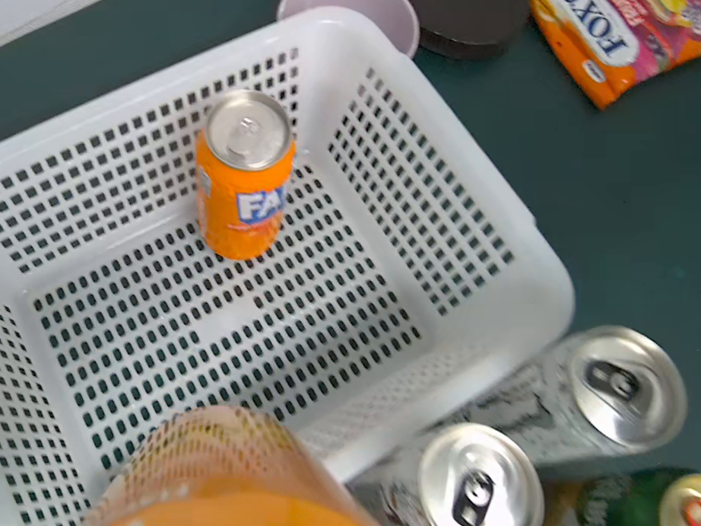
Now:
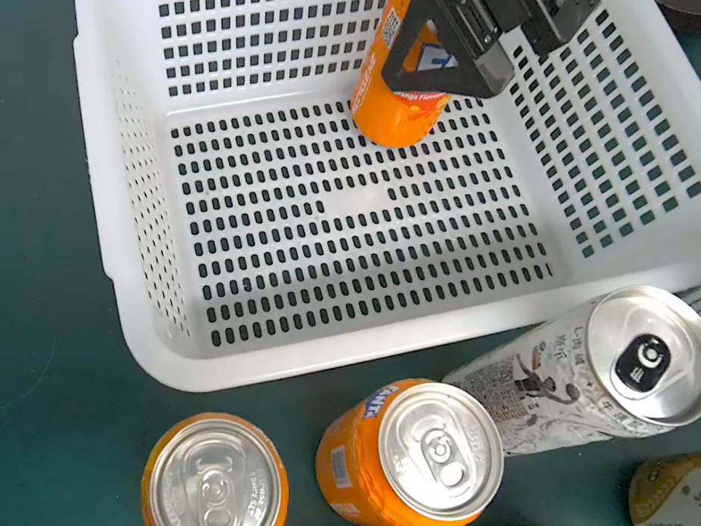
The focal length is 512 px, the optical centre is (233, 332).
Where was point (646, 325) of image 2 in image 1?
[470, 462]
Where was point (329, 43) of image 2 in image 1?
[162, 181]
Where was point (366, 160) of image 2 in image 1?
[227, 275]
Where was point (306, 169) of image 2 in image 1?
[173, 302]
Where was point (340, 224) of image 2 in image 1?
[217, 348]
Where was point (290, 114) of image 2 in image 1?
[146, 250]
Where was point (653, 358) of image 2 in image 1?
[480, 494]
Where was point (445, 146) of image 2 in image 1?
[297, 238]
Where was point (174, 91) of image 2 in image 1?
[25, 268]
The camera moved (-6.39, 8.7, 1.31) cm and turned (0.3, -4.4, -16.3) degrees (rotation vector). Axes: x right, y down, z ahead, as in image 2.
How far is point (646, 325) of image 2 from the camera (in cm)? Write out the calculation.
Same point in image 1: (470, 462)
Lens distortion: small, but non-square pixels can throw off triangulation
Depth by eye ≈ 20.5 cm
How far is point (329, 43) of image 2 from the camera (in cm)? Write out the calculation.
Same point in image 1: (162, 181)
Lens distortion: small, but non-square pixels can throw off triangulation
Depth by eye ≈ 37.5 cm
